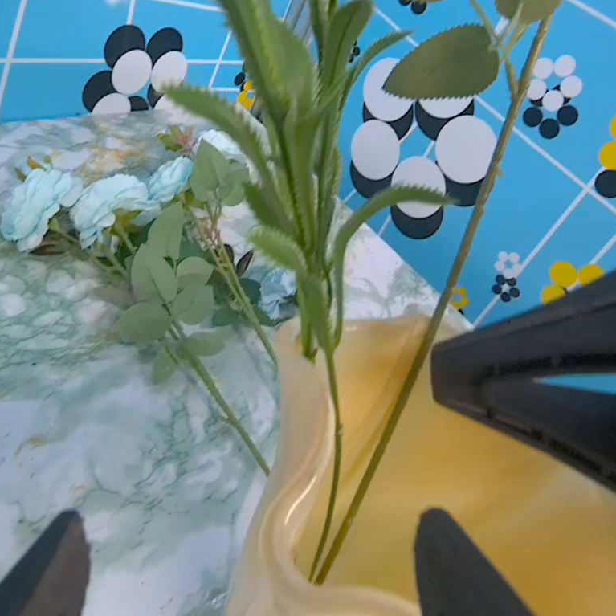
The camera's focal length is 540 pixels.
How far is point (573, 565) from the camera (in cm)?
19.5
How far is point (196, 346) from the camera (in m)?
0.44
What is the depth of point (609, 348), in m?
0.14
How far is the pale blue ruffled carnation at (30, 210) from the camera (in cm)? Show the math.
True span ≈ 7.2 cm
Endpoints: (7, 239), (64, 172)
Span in pixels = √((64 - 7)² + (239 - 172)²) = 88 px
Depth = focal length · true span / span in pixels = 540 · 7.2 / 88 = 44.2 cm
